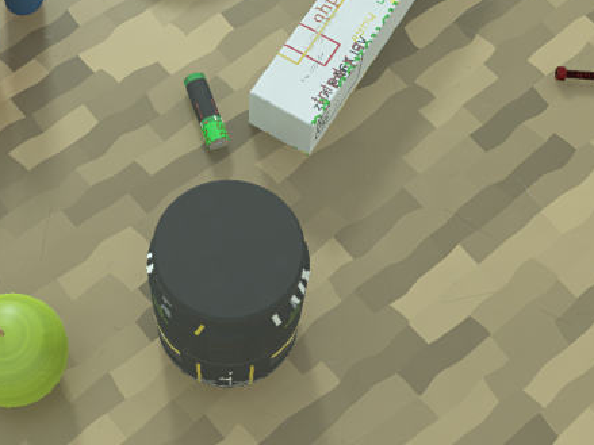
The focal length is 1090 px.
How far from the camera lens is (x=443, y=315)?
0.649 m

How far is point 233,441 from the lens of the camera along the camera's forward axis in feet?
2.006

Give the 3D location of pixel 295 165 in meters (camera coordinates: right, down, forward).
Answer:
(-0.001, -0.035, 0.682)

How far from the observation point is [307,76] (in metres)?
0.663

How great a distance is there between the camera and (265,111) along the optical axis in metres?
0.667

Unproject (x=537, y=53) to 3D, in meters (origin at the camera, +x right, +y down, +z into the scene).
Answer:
(0.158, -0.111, 0.726)

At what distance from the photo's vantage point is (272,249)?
1.759ft

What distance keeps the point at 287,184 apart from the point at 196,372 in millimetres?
139

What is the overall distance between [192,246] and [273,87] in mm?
161

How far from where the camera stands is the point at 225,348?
1.801 feet

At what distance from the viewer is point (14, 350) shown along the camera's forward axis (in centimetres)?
56.7

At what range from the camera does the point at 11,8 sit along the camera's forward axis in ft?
2.330
